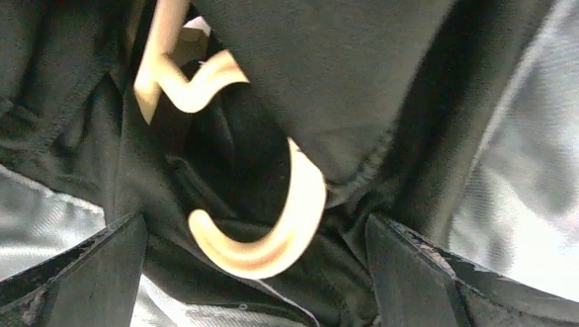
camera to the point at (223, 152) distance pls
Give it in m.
Roughly 0.139 m.
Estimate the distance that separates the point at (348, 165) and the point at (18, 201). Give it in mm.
Roughly 124 mm.
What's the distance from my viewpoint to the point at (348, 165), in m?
Roughly 0.109 m.
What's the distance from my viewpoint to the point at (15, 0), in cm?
Roughly 12.8 cm.
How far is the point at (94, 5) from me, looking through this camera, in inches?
Roughly 5.1 in.
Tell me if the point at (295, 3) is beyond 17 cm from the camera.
No.
